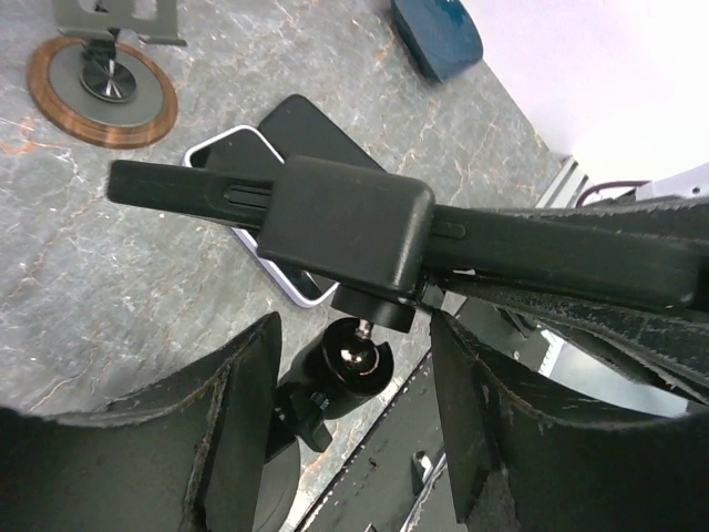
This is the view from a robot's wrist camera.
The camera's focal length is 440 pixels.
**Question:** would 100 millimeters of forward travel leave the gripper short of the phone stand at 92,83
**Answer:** Yes.

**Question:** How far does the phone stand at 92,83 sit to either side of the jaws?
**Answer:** Left 182 millimeters.

